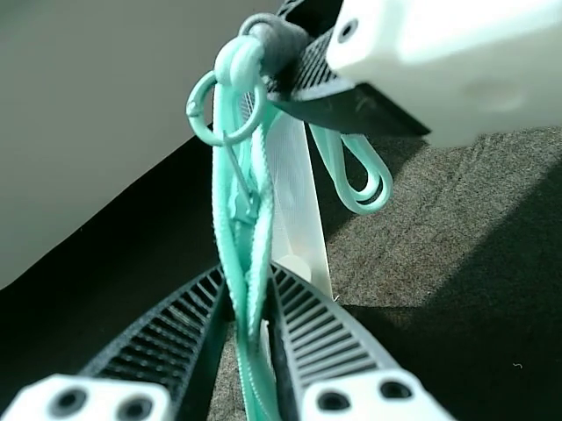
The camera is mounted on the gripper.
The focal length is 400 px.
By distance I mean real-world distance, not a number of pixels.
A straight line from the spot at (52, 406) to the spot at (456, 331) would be 26.7 centimeters long.
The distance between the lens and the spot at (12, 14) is 33.2 centimeters.
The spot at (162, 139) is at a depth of 47.7 centimeters.
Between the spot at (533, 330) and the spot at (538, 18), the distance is 25.2 centimeters.
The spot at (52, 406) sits 7.0 centimeters from the camera.
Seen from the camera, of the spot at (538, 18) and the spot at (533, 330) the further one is the spot at (533, 330).
